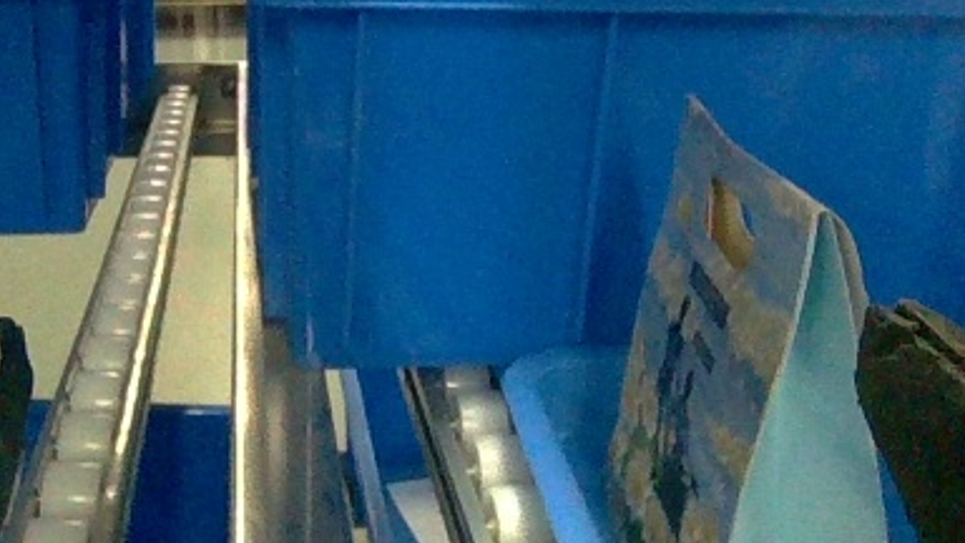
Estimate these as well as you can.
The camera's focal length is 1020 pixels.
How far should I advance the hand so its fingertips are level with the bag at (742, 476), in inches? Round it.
roughly 4 in
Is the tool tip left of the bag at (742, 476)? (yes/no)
yes
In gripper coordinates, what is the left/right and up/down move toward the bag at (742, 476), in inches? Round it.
3 in right, then 5 in down
